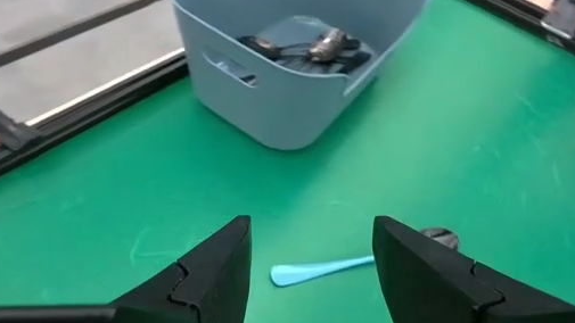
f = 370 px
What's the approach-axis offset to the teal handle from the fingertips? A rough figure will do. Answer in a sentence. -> That'd be 16 cm.
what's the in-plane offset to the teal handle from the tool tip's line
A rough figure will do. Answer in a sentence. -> I'd say 0 cm to the left and 13 cm down.
